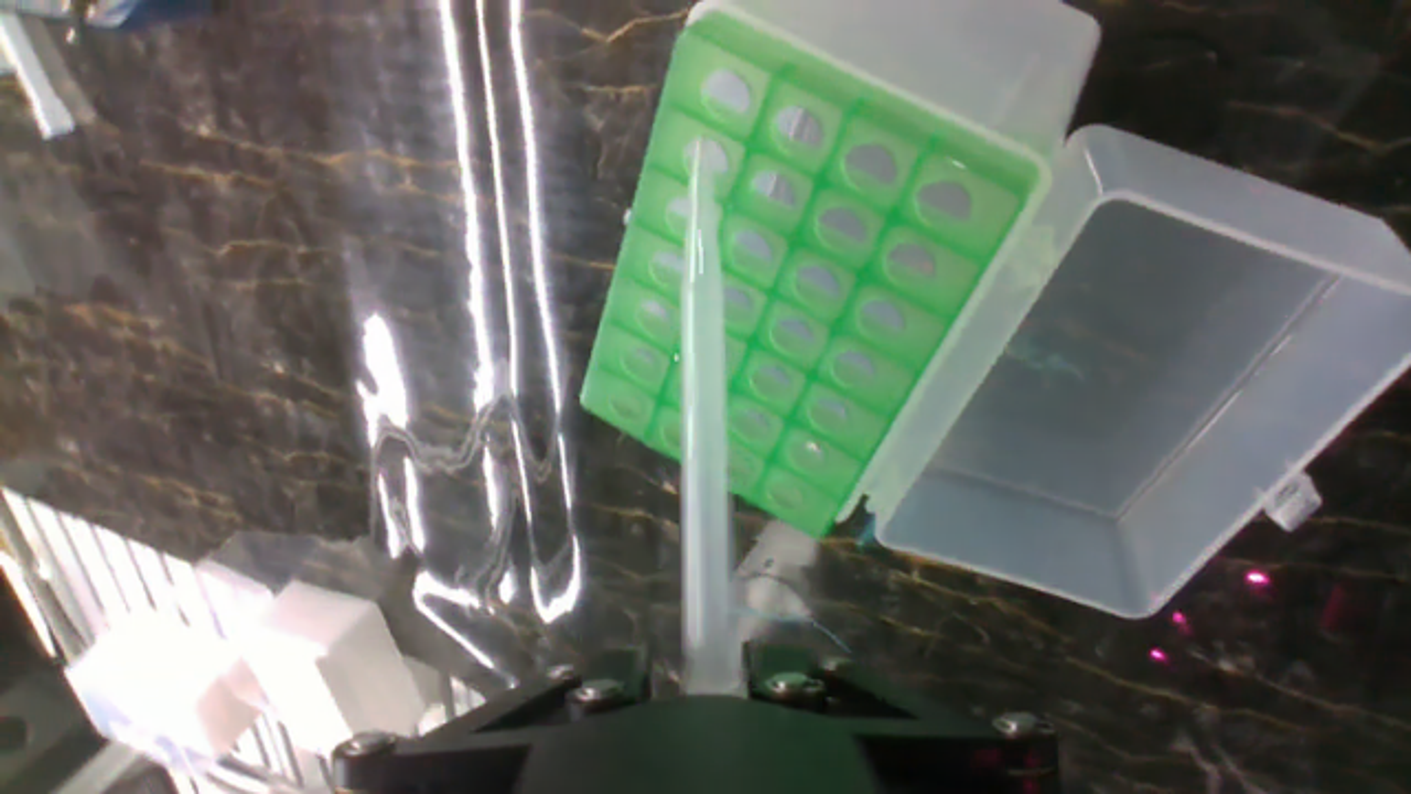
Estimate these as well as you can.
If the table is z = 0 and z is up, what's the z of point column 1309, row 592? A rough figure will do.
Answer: 0 inches.
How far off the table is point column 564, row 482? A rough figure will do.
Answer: 0 inches.
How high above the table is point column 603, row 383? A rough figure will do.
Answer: 5 inches.
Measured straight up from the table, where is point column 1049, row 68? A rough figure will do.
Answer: 1 inch.
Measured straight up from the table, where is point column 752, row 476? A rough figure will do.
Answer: 5 inches.
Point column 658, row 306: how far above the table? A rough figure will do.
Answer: 5 inches.
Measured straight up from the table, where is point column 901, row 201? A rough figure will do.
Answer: 5 inches.
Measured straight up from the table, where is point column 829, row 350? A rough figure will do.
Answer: 5 inches.
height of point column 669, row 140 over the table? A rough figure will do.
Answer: 5 inches.
